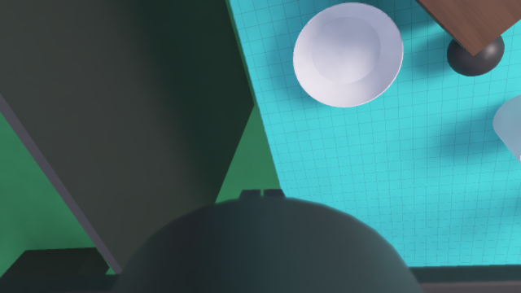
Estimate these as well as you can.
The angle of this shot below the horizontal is 55°.
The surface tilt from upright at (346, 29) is 90°.
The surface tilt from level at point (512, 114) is 90°.
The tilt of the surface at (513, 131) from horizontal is 90°.
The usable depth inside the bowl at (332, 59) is 29 millimetres.
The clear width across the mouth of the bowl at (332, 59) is 128 millimetres.
